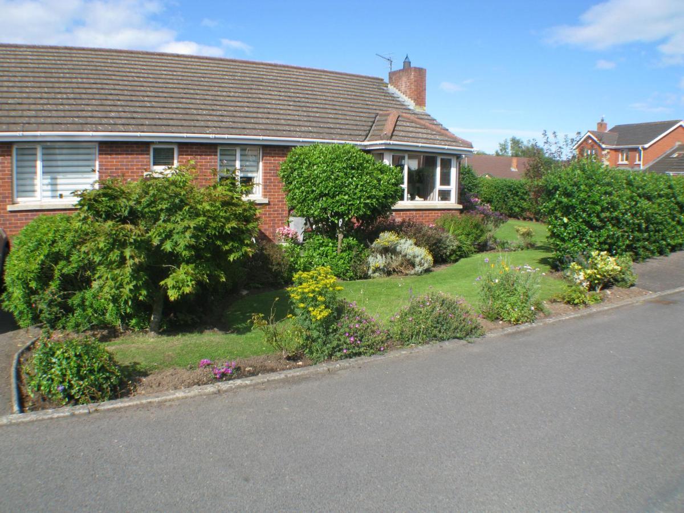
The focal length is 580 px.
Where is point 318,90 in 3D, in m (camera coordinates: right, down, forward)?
(-0.75, -5.41, 18.81)

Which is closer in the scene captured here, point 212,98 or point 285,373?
point 285,373

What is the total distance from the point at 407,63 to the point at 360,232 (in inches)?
411

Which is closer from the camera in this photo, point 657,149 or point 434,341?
point 434,341

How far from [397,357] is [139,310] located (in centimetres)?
390

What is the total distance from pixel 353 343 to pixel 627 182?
406 inches

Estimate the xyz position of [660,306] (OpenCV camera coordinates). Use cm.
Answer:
(606, 96, 1097)

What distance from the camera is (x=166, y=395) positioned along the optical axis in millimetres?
6035

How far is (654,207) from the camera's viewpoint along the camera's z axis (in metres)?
14.7

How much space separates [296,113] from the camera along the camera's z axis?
16594mm

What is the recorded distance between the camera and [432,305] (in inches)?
337

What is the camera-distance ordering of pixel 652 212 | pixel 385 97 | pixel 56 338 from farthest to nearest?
pixel 385 97 > pixel 652 212 > pixel 56 338

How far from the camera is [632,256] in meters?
14.8

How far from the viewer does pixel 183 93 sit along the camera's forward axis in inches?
616

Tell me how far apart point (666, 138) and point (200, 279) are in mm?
58778

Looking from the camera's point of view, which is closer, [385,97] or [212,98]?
[212,98]

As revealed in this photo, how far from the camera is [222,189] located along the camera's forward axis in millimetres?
8461

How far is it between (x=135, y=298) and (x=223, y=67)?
39.2ft

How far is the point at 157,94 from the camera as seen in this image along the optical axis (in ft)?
49.5

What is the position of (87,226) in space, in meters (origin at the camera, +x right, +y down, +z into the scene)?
(-3.32, -0.39, 7.53)

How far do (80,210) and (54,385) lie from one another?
2804mm

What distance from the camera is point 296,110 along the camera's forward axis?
1680 centimetres

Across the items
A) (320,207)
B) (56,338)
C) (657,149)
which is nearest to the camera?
(56,338)
